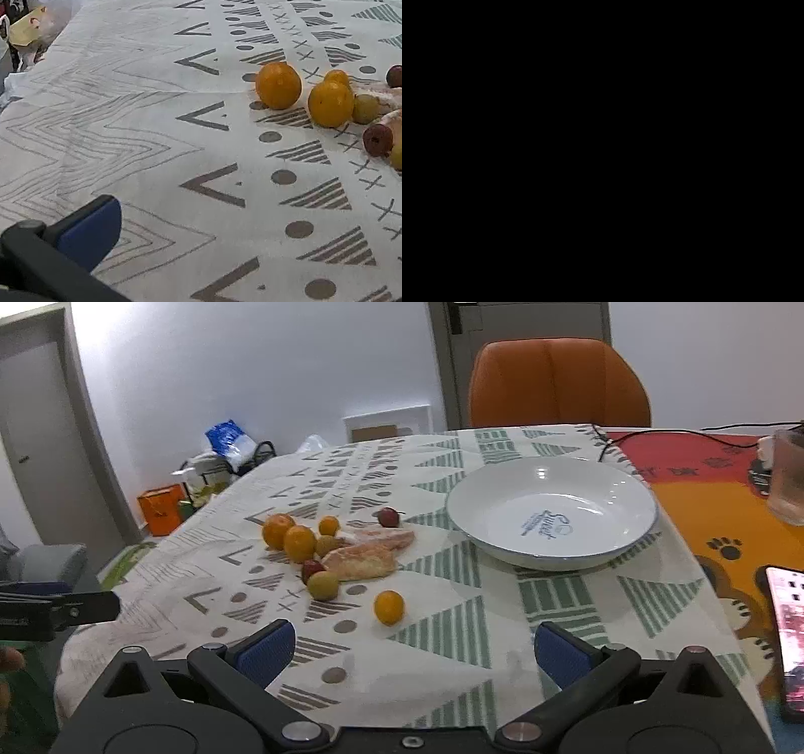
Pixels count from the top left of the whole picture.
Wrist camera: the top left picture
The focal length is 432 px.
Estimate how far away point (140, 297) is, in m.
0.215
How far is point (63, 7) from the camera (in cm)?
159.1
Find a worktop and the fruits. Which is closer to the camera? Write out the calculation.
Worktop: pixel (154, 81), depth ≈ 39.8 cm
Fruits: pixel (331, 104), depth ≈ 34.5 cm
Compare the depths: 34.5 < 39.8
Closer to the camera: fruits
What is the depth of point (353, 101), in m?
0.354
